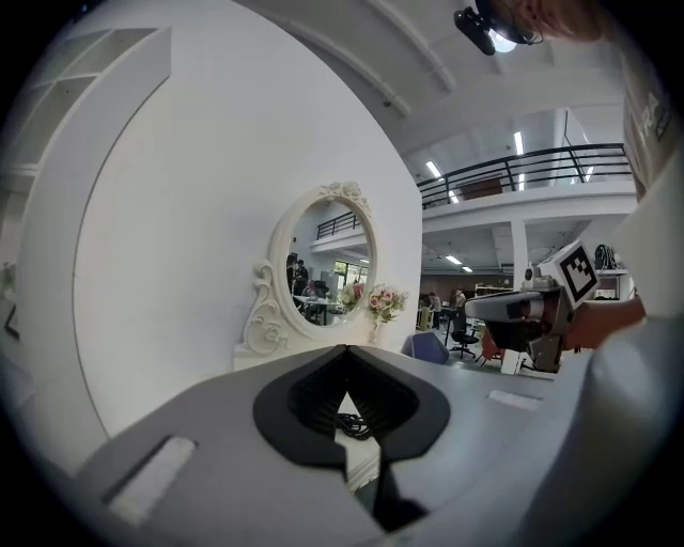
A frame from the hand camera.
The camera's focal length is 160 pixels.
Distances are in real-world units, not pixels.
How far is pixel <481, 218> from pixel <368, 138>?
approx 242.4 centimeters
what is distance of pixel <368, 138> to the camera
85.6 centimeters, roughly.
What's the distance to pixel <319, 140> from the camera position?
Maybe 63.2 centimeters.
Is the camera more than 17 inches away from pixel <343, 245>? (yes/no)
Yes
